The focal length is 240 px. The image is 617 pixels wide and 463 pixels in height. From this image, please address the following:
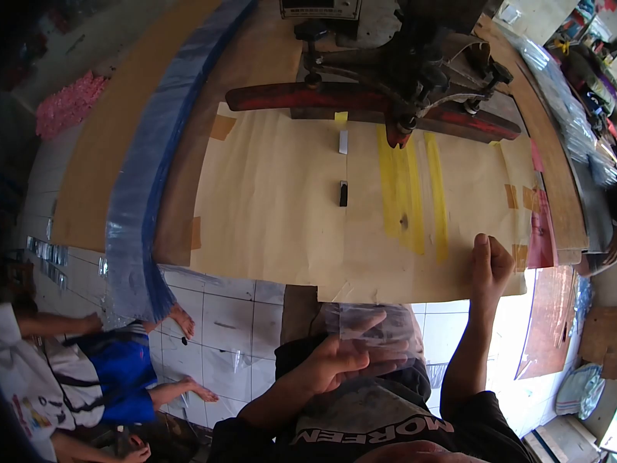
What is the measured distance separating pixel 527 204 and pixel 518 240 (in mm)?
89

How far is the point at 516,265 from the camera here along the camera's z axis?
29.5cm

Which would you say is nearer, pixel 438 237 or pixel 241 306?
pixel 438 237

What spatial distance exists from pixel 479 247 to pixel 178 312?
4.990 ft

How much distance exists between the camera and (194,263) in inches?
12.44

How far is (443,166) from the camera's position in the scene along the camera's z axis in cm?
33.0

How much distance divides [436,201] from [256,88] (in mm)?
313

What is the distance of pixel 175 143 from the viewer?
35.2 cm

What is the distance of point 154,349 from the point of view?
1282 mm

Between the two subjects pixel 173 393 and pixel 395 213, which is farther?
pixel 173 393

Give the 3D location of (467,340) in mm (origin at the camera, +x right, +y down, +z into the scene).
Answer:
(247, 174, 288)

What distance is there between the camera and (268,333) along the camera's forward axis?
4.086 ft

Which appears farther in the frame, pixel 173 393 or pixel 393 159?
pixel 173 393

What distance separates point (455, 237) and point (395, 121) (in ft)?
0.617

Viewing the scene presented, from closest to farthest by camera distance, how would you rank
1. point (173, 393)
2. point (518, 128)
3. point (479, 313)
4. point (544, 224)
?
point (479, 313), point (518, 128), point (544, 224), point (173, 393)

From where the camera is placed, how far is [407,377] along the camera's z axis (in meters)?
0.391

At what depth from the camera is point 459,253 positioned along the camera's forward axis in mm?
300

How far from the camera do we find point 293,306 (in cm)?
58.3

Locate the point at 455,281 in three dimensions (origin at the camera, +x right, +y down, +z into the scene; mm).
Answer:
(213, 72, 297)

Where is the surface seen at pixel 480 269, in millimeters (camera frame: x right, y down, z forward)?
(211, 47, 238)

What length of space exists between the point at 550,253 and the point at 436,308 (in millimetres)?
1094

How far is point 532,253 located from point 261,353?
51.51 inches

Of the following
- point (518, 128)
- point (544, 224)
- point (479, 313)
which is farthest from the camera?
point (544, 224)
